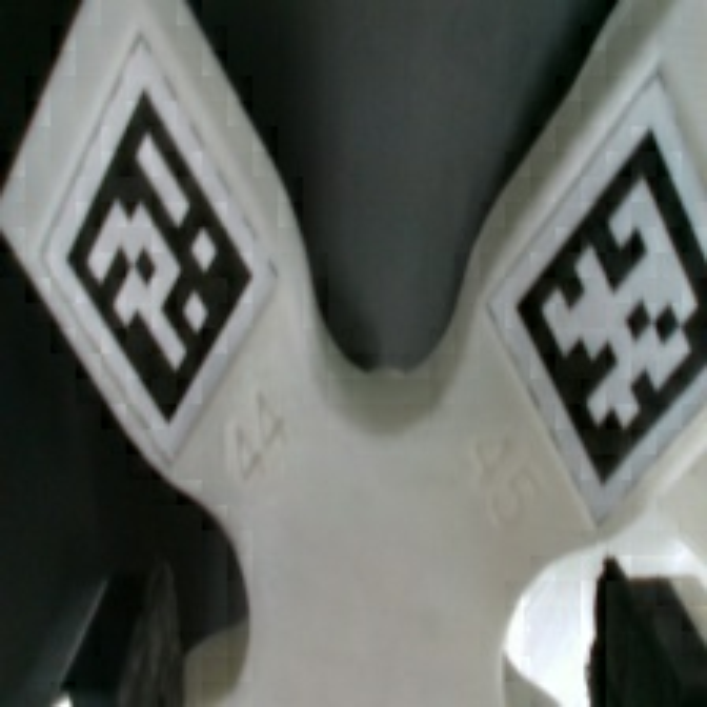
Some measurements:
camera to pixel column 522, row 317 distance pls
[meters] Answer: ~0.067 m
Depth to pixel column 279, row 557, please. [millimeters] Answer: ~79 mm
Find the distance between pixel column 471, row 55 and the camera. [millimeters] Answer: ~114 mm
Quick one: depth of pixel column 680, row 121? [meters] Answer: ~0.060 m
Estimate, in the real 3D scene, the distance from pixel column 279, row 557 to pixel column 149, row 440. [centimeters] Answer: ~2.2 cm
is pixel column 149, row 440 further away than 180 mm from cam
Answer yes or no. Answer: no
